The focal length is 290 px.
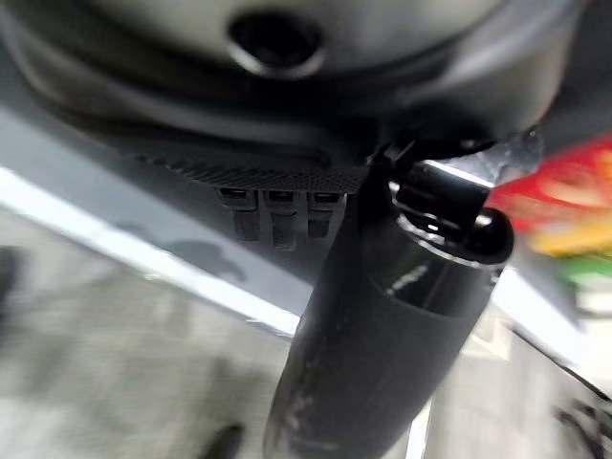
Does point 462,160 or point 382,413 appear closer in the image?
point 462,160

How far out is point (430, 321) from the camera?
63 millimetres

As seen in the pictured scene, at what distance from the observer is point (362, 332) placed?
0.070 m

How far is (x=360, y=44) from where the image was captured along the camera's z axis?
0.141ft

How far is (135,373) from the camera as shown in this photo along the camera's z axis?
1.738 feet

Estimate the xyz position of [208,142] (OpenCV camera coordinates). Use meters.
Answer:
(-0.022, -0.020, 0.058)

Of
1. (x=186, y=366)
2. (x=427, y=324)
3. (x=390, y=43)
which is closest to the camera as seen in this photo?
(x=390, y=43)

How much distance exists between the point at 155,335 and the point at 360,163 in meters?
0.625

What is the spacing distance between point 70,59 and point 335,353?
0.080 m

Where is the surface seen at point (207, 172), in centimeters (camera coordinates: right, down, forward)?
(-2.6, -1.6, 6.9)

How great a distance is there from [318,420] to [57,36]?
0.104 meters

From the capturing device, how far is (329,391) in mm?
82

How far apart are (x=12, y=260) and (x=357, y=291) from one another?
0.662 metres

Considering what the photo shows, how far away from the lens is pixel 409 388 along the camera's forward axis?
0.243 feet

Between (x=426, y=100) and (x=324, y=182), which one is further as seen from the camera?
(x=324, y=182)

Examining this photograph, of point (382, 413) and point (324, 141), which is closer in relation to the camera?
point (324, 141)

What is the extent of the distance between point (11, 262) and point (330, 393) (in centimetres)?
64.8

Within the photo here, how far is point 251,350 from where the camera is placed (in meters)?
0.644

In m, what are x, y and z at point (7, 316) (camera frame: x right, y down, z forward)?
(-0.503, 0.123, 0.458)

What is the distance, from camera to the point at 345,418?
8.3 cm

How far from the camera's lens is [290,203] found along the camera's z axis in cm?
11.9

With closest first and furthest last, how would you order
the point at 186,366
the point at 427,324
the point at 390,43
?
the point at 390,43, the point at 427,324, the point at 186,366

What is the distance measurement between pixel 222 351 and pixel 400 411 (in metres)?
0.610
